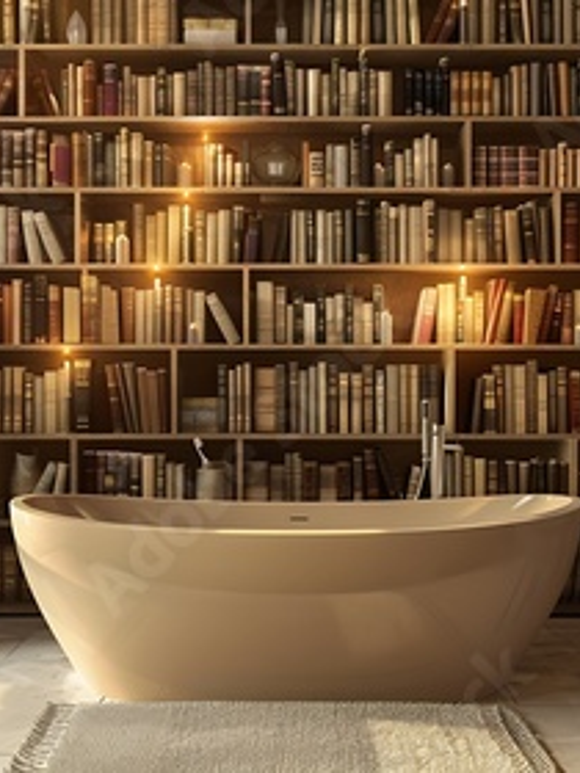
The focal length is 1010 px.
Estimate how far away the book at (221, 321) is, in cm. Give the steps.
Edge pixels: (209, 291), (236, 345)
True size ≈ 25.1 cm
Size in pixels = √((236 - 209)² + (345 - 291)²) = 60 px
Distance = focal length × true size / size in pixels = 1010 × 25.1 / 60 = 422.5 cm
